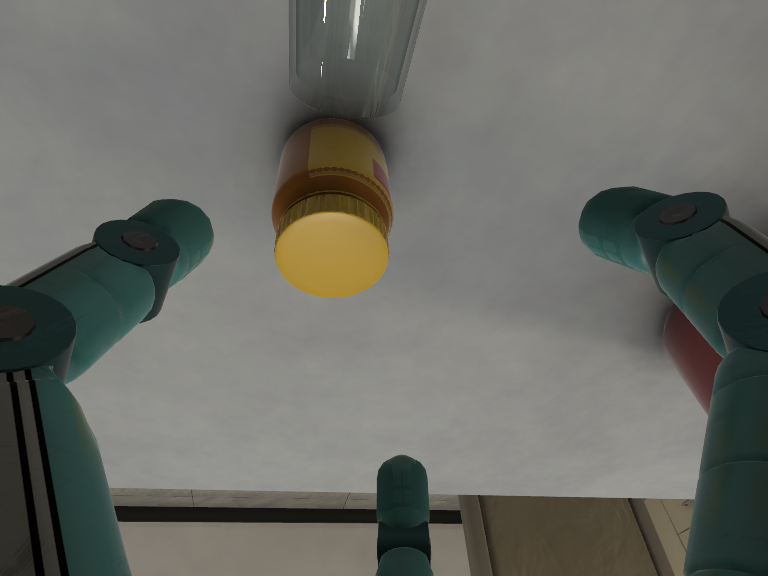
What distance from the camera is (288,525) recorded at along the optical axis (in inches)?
97.90

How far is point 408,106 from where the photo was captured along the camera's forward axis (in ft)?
0.91

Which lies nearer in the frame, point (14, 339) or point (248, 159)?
point (14, 339)

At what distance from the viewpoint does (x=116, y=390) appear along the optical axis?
45.2cm

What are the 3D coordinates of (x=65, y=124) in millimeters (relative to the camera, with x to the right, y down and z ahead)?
(-188, -96, 271)

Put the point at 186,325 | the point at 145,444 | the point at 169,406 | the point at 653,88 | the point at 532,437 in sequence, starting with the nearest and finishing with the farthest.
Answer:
1. the point at 653,88
2. the point at 186,325
3. the point at 169,406
4. the point at 145,444
5. the point at 532,437

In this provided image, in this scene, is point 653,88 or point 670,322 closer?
point 653,88

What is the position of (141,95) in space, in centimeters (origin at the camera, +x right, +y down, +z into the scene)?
(-13.9, -11.0, 26.3)

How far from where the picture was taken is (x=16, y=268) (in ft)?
1.12

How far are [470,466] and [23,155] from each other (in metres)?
0.58

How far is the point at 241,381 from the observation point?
45.7 centimetres

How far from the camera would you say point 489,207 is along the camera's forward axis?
334 millimetres

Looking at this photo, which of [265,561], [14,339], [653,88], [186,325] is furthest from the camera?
[265,561]

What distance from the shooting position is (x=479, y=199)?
32.8cm

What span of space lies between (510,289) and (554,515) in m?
0.71

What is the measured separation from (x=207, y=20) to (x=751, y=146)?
0.35m

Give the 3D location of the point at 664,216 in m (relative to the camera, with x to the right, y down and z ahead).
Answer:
(0.059, -0.015, 0.097)

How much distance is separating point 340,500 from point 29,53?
2.62 meters

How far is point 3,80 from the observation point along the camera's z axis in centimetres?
25.3

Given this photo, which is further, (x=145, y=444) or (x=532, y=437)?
(x=532, y=437)

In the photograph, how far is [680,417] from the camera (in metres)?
0.57

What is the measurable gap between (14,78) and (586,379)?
0.53 m

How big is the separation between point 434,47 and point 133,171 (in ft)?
0.66
